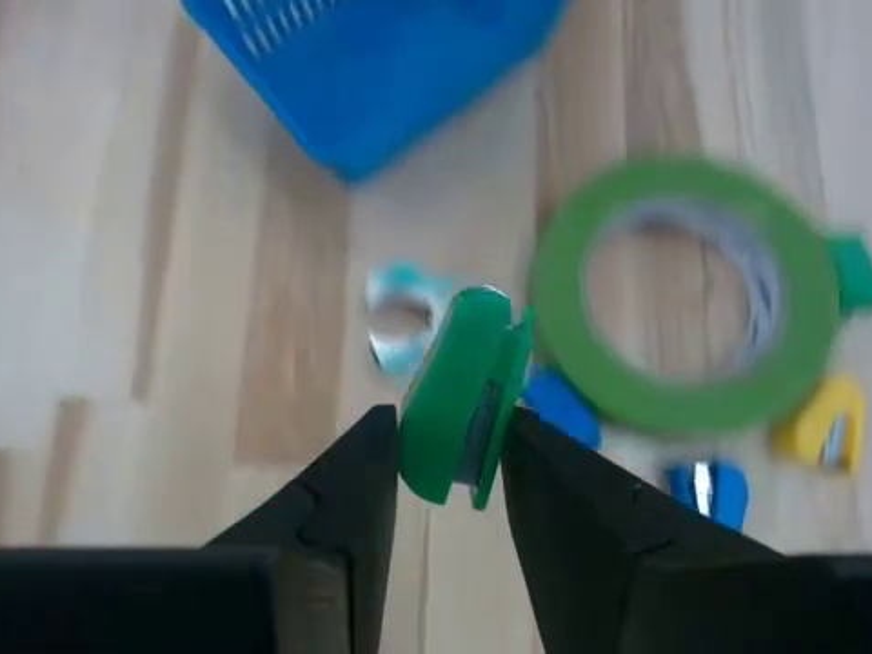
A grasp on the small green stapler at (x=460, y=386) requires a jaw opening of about 2 centimetres.
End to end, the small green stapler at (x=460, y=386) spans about 4 centimetres.
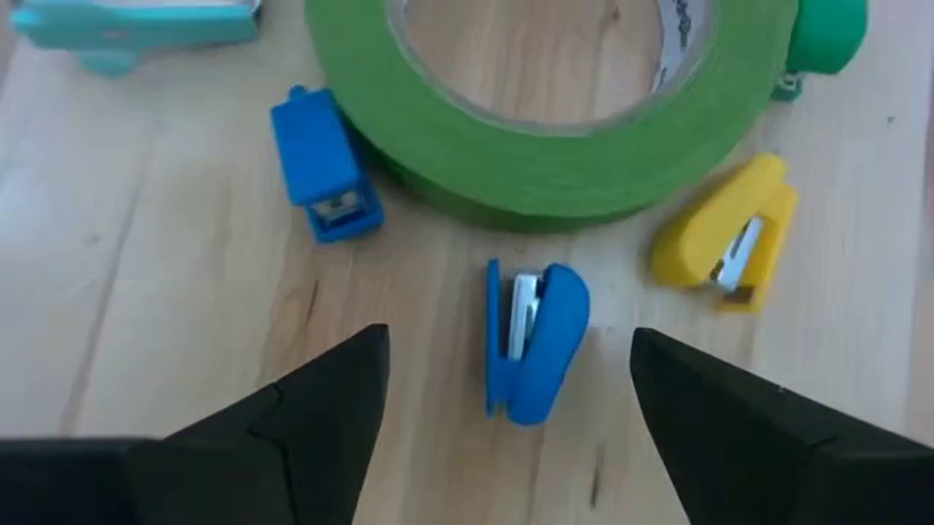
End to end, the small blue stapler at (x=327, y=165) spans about 4 centimetres.
